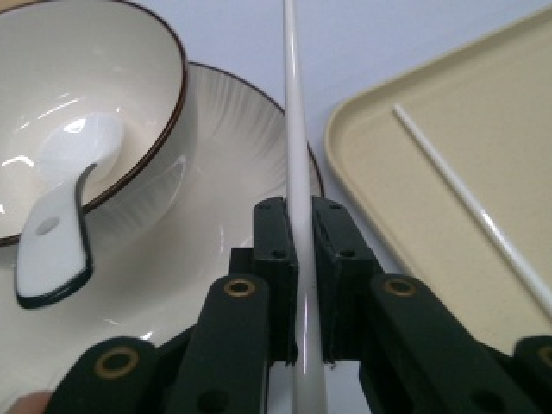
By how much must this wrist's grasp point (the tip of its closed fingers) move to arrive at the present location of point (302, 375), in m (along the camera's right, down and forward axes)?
(0.001, 0.029, -0.035)

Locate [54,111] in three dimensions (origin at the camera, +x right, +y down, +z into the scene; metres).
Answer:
(-0.102, -0.044, 0.165)

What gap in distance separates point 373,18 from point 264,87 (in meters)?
0.090

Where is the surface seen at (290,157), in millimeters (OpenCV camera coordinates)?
(4, -15, 116)

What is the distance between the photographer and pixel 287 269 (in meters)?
0.078

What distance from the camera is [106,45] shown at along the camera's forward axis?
0.155 m

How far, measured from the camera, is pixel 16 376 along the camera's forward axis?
0.141 metres

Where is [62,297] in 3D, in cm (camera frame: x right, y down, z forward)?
(-4.6, 1.9, 7.7)

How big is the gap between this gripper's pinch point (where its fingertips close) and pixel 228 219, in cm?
6.6

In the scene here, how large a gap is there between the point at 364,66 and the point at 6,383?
23.4 cm

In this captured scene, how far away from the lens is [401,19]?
9.45 inches

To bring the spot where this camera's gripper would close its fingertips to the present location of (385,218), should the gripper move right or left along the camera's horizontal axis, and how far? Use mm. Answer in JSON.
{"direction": "right", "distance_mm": 46}

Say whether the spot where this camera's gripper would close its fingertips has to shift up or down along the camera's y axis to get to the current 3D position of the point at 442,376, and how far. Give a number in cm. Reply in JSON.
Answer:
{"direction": "down", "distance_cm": 1.6}

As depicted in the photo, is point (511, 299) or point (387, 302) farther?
point (511, 299)

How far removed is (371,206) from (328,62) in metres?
0.099

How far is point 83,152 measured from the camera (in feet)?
0.538

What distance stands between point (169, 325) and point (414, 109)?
0.163 metres

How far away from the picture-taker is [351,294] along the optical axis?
0.252 ft

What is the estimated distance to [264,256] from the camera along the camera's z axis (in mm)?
79

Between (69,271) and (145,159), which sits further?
(145,159)

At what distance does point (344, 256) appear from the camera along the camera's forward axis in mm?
79

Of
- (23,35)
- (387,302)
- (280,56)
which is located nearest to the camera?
(387,302)

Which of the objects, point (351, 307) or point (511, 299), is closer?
point (351, 307)

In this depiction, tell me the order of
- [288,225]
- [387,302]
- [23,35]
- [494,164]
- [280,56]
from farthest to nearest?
[280,56] → [494,164] → [23,35] → [288,225] → [387,302]

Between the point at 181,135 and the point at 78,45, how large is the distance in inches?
2.99

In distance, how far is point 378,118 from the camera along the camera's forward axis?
20.1cm

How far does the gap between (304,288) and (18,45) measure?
0.153m
